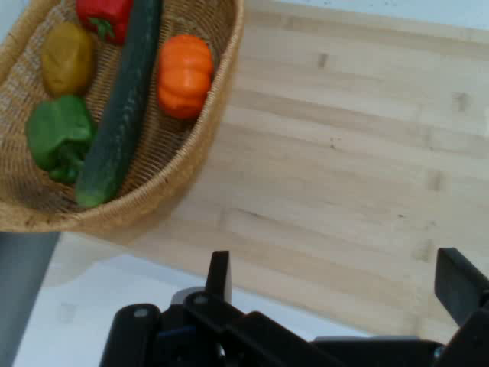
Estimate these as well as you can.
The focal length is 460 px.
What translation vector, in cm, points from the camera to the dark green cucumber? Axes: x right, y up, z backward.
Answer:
(-12.1, 2.7, -41.9)
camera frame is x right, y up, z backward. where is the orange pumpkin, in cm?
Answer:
(-5.7, 11.2, -44.8)
